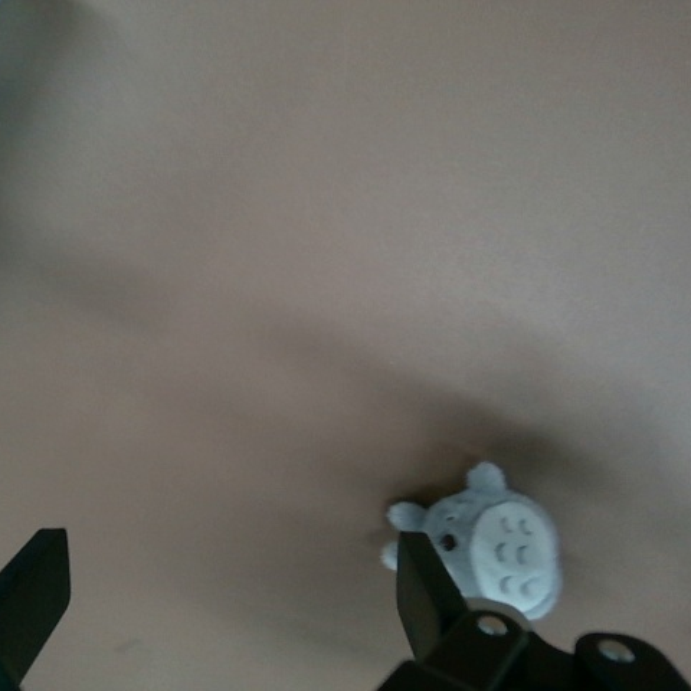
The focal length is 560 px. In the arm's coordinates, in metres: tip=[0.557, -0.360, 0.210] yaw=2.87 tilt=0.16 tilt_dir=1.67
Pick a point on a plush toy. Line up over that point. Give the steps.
Plush toy: at (495, 539)
Spot straight below the gripper: (232, 368)
Offset right in the image ~ 0.164 m
Offset up in the image ~ -0.106 m
Image right, in the arm's axes = (cos(yaw), sin(yaw)) = (cos(2.87), sin(2.87)) = (-0.963, 0.268)
Image up, in the arm's axes = (-sin(yaw), cos(yaw)) = (-0.268, -0.963)
Move = offset right * image right + offset up * image up = 0.164 * (-0.963, 0.268) + (-0.106) * (-0.268, -0.963) = (-0.130, 0.146) m
Goal = tip + move = (0.557, -0.360) + (-0.130, 0.146) = (0.427, -0.214) m
Length of the move = sqrt((-0.130)**2 + 0.146**2) = 0.195 m
Lined up before the move (within 0.02 m)? 0.195 >= 0.02, so no
